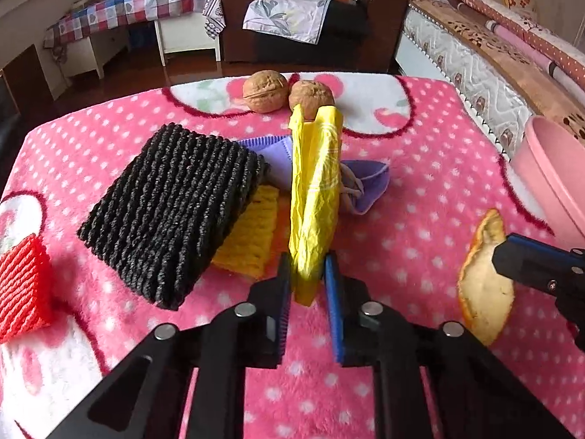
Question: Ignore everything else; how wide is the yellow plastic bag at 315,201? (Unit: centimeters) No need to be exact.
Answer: 2

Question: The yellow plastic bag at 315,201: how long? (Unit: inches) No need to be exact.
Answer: 4

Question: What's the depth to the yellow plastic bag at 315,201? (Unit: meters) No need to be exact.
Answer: 0.12

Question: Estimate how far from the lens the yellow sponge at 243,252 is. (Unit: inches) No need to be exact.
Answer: 5

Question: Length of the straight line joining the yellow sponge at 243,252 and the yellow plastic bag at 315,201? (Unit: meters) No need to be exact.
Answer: 0.05

